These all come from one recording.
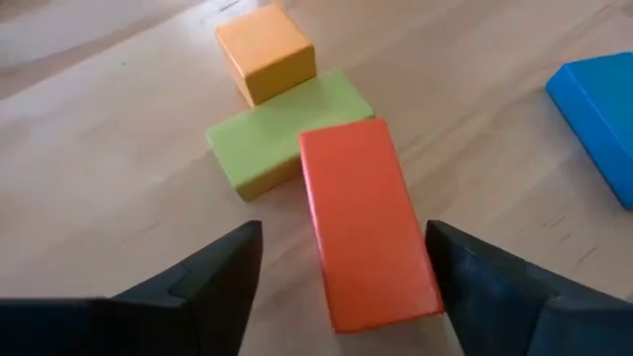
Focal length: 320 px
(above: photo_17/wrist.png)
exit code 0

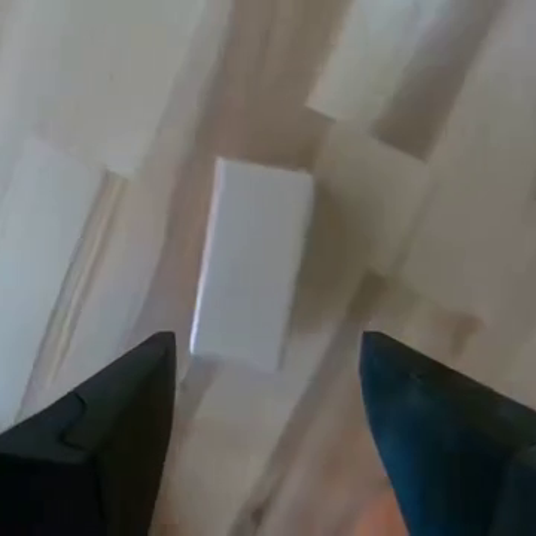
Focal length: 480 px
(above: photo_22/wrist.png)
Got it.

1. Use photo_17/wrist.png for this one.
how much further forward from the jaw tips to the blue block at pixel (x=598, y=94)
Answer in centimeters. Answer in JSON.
{"result_cm": 3.3}
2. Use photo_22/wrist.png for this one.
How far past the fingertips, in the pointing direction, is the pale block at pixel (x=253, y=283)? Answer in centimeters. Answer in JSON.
{"result_cm": 4.4}
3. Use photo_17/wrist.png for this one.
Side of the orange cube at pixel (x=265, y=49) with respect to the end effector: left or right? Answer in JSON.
{"result": "left"}
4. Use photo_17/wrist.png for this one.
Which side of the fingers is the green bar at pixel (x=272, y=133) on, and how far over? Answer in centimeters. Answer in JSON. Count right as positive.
{"right_cm": -2.8}
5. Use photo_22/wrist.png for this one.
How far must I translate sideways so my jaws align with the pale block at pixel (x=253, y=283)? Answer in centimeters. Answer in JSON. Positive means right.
{"right_cm": -0.3}
